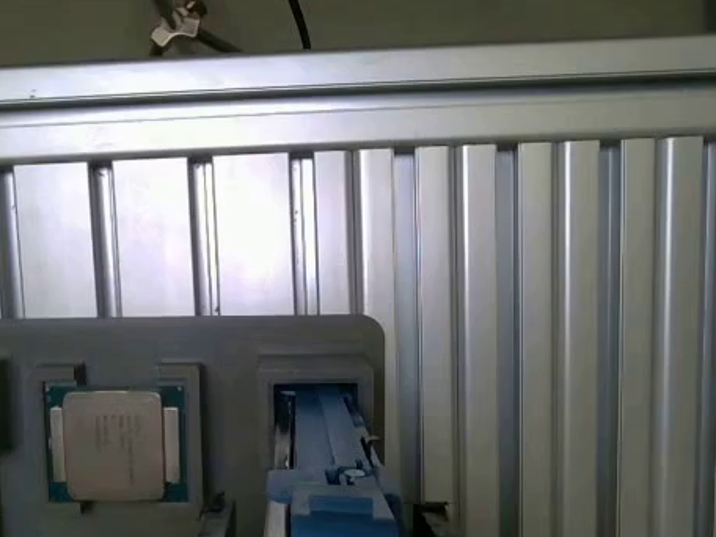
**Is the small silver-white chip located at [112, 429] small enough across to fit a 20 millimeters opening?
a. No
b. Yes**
a

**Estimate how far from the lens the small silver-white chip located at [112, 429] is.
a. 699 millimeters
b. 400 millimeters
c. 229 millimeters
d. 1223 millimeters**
c

